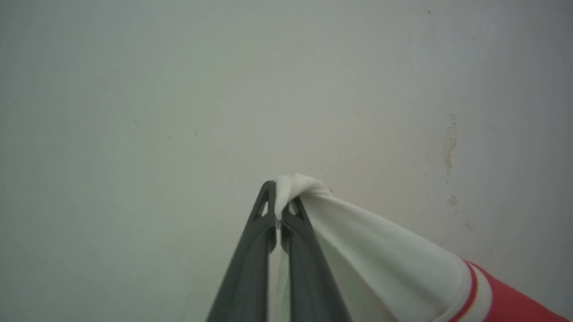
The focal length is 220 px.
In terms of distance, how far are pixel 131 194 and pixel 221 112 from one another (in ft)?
0.499

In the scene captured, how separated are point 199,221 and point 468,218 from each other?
1.140 feet

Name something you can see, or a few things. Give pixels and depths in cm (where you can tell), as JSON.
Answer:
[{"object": "pale wall", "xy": [134, 89], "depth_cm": 25.4}, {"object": "jersey", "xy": [385, 264]}]

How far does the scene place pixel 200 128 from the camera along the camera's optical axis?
261 millimetres

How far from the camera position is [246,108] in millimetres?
261

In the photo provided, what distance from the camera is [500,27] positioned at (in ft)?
0.892

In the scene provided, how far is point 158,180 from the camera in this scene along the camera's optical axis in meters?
0.269

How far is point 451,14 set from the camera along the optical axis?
26.8 centimetres

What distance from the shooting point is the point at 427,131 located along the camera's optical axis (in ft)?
0.901

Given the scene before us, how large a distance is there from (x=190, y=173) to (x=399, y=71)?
0.926 feet

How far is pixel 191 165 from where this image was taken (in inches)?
10.51

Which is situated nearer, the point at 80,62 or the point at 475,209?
the point at 80,62

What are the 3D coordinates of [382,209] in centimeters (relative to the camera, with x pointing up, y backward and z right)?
(-6.9, -27.7, 12.1)

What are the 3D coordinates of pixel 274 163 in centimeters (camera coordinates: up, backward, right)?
(-1.0, -26.8, -1.3)

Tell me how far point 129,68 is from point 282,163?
0.690ft

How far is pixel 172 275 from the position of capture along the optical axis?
0.920 ft
